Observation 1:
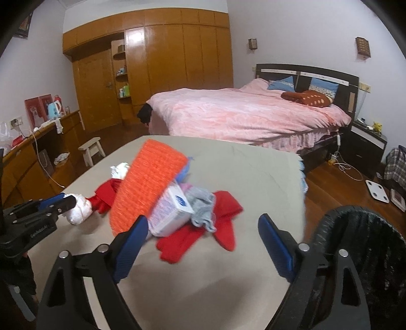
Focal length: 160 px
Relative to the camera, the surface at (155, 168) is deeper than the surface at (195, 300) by 6.4 centimeters.
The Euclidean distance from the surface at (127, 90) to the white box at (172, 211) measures 323.4 centimeters.
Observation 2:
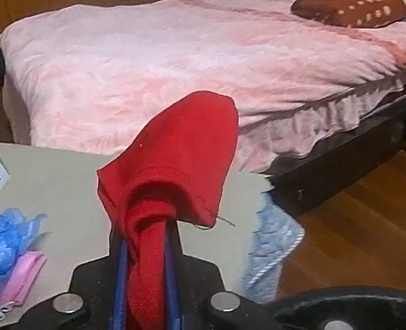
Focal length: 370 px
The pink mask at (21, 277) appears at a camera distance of 34.7 centimeters.
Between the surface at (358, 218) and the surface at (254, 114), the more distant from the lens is the surface at (358, 218).
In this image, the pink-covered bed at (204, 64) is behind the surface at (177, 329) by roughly 87.7 centimeters.
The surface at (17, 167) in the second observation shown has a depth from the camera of 57.6 centimeters.
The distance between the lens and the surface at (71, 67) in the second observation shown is 87.4 centimeters.
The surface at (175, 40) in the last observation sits 123.9 centimeters from the camera.
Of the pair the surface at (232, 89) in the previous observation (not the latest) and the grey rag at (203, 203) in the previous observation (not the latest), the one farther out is the surface at (232, 89) in the previous observation (not the latest).
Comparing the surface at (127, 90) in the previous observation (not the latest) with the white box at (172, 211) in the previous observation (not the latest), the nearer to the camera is the white box at (172, 211) in the previous observation (not the latest).
